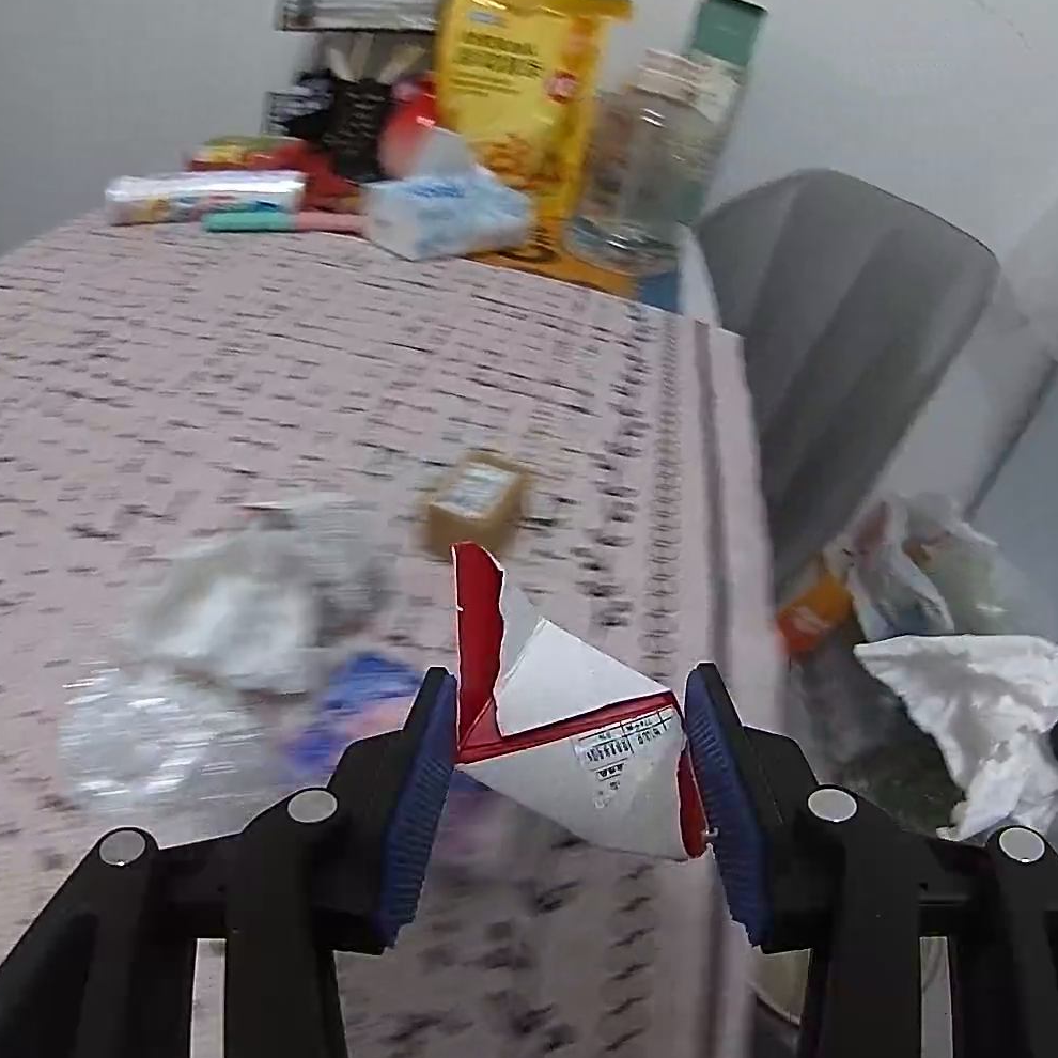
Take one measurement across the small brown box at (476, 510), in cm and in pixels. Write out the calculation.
Real size ≈ 5.2 cm
Endpoints: (443, 559), (512, 460)
Size in the image = √((512 - 443)² + (559 - 460)²) = 121 px
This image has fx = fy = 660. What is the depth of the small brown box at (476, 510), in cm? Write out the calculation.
Distance from the camera = focal length · real size / size in the image = 660 · 5.2 / 121 = 28.4 cm
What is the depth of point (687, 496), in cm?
35.4
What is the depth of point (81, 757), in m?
0.159
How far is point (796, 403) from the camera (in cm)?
86.1
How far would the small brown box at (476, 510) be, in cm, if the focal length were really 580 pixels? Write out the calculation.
Distance from the camera = focal length · real size / size in the image = 580 · 5.2 / 121 = 24.9 cm
